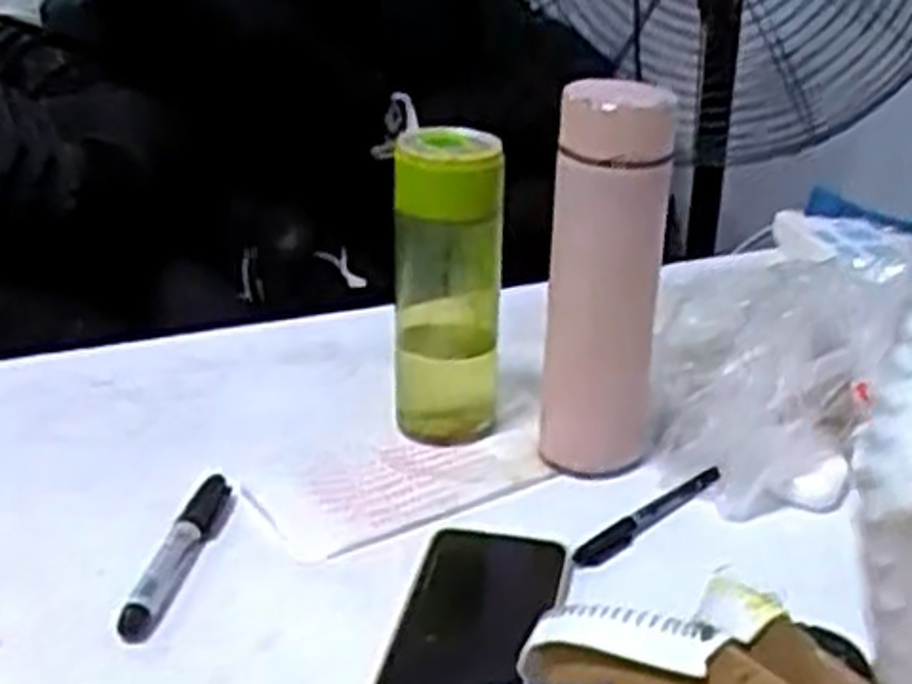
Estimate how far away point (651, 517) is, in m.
0.725
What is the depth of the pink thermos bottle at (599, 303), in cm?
75.5
